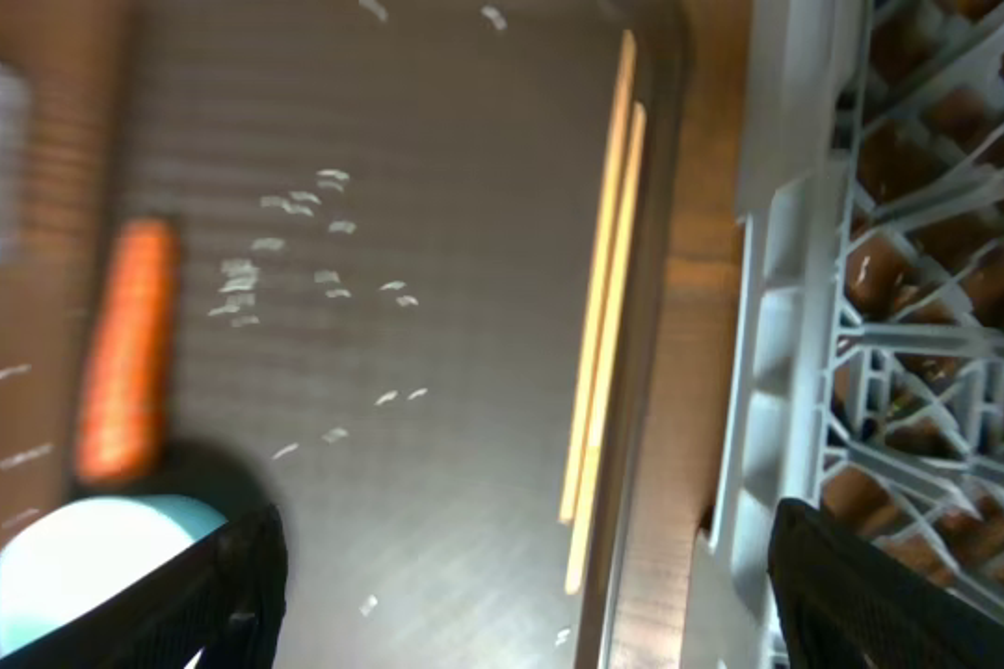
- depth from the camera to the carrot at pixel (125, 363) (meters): 0.304
